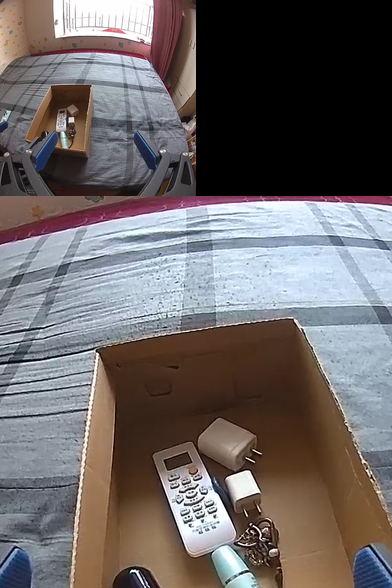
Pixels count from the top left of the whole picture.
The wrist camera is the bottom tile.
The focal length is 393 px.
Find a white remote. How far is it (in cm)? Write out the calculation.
Pixel: (193, 498)
Opposite edges: (170, 507), (215, 491)
Span in the image = √((215 − 170)² + (507 − 491)²) = 48 px
Physical span ≈ 4.6 cm
Depth = focal length × physical span ÷ span in the image = 393 × 4.6 ÷ 48 = 37.7 cm
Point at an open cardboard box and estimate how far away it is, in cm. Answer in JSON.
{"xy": [95, 441], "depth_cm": 33.0}
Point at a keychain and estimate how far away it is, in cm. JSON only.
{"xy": [260, 539], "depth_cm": 34.1}
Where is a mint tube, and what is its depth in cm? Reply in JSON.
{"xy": [242, 581], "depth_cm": 30.6}
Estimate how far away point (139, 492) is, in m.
0.41
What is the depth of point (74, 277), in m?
0.76
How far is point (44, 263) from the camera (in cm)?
82.2
